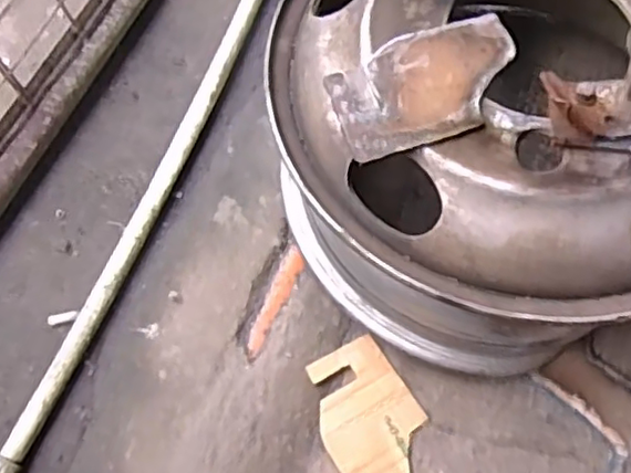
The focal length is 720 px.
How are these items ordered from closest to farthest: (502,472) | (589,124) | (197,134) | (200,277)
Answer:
(589,124) < (502,472) < (200,277) < (197,134)

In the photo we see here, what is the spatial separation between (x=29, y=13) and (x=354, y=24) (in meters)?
0.52

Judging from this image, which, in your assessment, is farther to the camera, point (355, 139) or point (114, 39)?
point (114, 39)

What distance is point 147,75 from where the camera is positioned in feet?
2.76

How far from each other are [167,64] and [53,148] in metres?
0.17

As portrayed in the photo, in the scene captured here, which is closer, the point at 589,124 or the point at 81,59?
the point at 589,124

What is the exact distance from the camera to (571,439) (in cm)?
63.8

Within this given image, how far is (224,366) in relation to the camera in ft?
2.18

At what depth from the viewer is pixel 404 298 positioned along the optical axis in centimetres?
62.7

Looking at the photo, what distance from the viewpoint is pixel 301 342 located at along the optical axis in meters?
0.68

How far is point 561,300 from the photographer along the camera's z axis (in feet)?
1.65

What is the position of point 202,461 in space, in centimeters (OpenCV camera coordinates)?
(-9.9, 19.6, 63.5)

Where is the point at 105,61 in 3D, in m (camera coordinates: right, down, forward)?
(-0.240, -0.202, 0.825)

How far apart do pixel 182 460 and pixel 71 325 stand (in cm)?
18.0

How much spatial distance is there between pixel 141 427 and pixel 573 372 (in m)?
0.39

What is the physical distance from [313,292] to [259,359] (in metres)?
0.08

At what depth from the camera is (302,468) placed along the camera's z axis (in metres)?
0.65

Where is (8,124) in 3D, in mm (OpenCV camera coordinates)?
(-317, -117, 749)

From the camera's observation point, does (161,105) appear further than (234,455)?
Yes

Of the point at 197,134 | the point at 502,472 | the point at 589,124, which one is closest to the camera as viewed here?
the point at 589,124

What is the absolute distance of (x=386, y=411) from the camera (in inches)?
25.76

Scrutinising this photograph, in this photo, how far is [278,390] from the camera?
2.170 ft

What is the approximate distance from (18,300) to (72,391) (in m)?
0.11
